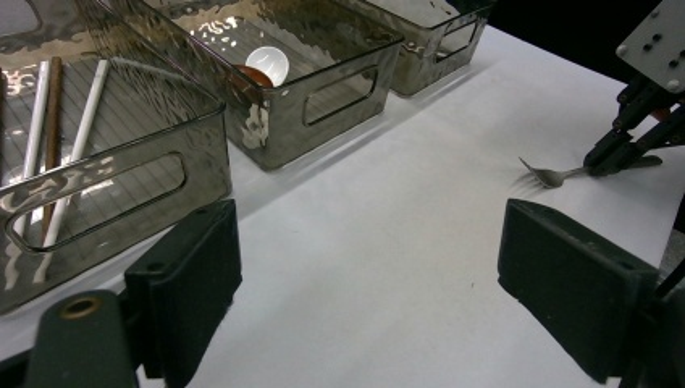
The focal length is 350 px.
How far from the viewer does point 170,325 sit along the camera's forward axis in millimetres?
66

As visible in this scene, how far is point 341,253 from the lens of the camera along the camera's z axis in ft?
0.787

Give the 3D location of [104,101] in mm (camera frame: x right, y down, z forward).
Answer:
(-211, -83, 309)

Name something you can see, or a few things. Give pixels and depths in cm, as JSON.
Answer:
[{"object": "fork", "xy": [554, 175], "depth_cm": 32.1}]

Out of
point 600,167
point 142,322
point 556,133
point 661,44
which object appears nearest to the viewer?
point 142,322

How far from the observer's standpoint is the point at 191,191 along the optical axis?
0.227 m

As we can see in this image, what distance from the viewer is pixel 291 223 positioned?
250mm

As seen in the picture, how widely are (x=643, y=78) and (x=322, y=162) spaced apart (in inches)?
10.93

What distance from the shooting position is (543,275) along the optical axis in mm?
79

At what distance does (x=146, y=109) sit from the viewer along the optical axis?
1.016ft

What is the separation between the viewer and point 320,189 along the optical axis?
0.276 metres

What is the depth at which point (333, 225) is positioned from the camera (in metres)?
0.254

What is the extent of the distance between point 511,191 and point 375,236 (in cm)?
13.7

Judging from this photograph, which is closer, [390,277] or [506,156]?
[390,277]

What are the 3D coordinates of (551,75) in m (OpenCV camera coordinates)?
(0.284, -0.159, 0.466)

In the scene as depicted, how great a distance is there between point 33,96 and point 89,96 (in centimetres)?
4.7

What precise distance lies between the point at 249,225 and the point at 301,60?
0.236 metres

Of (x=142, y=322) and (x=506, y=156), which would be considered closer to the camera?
(x=142, y=322)
